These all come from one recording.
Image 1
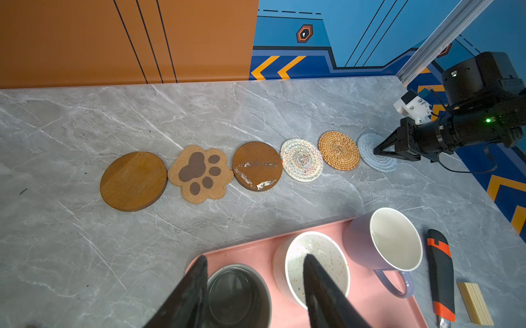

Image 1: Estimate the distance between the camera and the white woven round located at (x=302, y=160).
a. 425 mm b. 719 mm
a

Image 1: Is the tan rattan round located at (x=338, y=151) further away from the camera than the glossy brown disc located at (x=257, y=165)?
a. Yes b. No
a

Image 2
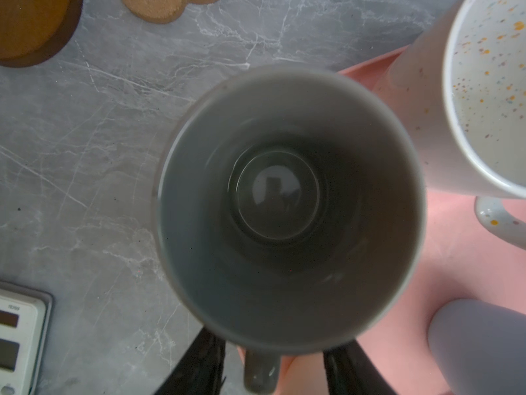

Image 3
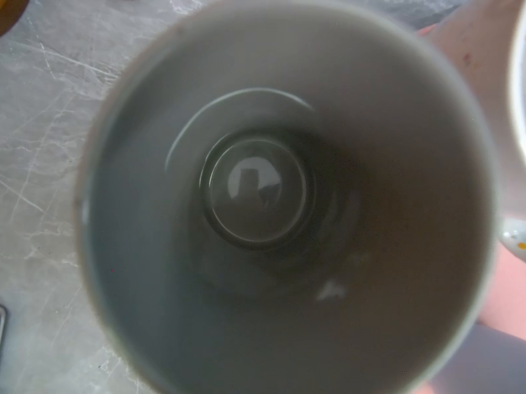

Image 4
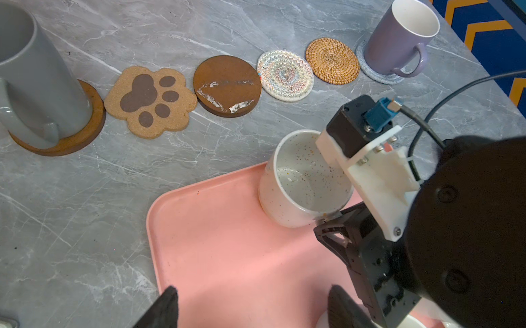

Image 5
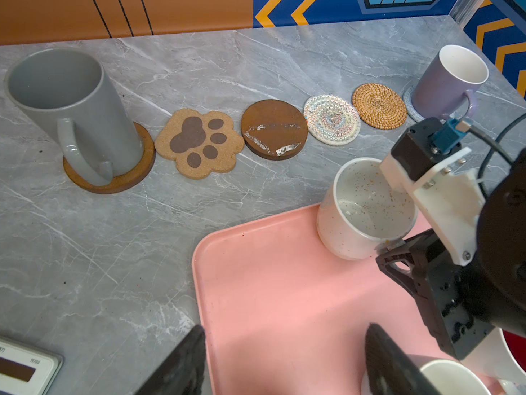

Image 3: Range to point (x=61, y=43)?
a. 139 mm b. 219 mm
a

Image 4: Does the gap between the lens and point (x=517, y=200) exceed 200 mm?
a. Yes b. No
b

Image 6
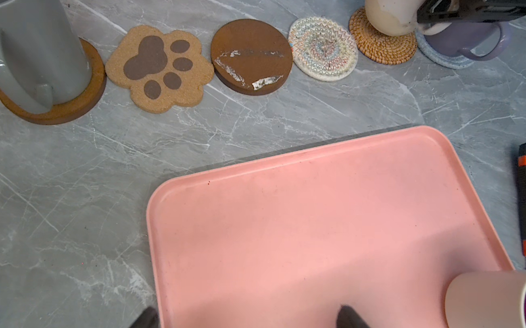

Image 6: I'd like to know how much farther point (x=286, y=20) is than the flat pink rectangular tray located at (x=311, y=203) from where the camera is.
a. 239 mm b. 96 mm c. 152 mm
b

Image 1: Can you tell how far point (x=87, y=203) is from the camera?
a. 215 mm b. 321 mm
b

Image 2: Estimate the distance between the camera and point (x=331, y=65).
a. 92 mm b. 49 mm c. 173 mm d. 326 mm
c

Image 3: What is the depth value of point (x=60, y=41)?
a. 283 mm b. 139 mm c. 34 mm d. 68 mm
b

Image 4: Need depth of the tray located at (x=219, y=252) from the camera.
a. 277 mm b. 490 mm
a

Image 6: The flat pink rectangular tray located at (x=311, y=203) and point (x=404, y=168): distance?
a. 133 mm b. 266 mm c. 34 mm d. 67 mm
a

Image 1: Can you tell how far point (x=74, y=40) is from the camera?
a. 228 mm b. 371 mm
b

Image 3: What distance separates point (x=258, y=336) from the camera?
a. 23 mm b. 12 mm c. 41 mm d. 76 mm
d

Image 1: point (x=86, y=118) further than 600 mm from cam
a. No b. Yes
a

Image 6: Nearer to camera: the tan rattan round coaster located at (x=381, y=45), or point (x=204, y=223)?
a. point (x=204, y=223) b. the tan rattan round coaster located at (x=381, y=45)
a

